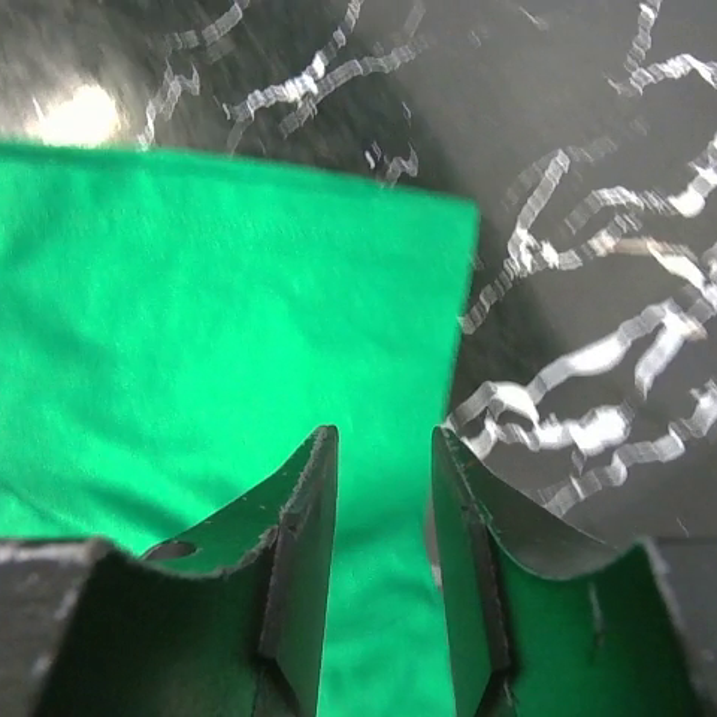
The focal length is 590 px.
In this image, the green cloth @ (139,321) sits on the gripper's left.
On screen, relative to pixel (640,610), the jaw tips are higher.
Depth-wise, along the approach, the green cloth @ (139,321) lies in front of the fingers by 5 cm.
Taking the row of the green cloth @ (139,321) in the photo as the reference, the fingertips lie below it.
